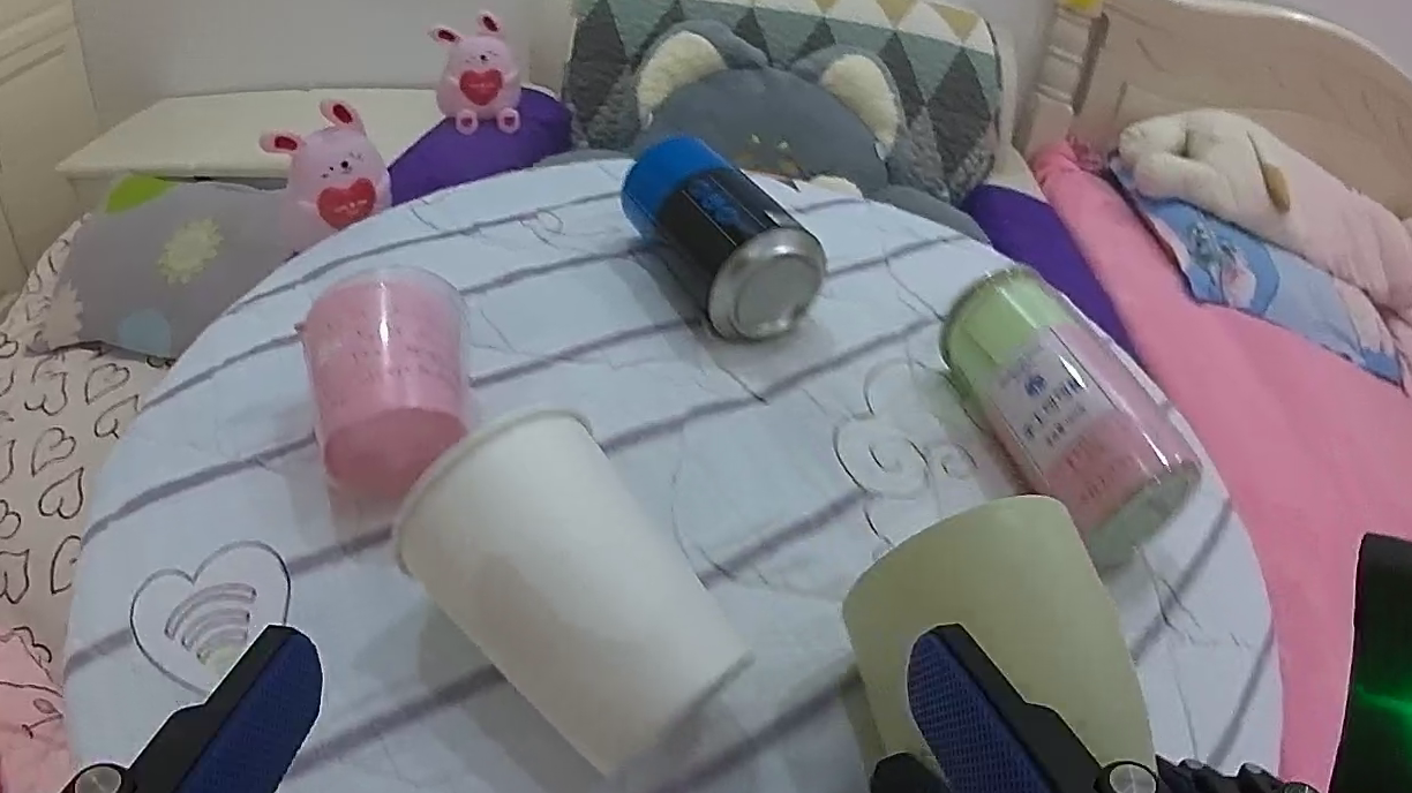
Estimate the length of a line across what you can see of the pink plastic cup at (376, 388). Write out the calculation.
True span ≈ 5.7 cm
Endpoints: (312, 399), (468, 374)
Apparent span = √((468 − 312)² + (399 − 374)²) = 158 px
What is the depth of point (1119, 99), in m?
0.911
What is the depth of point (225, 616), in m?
0.212
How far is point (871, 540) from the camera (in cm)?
25.6
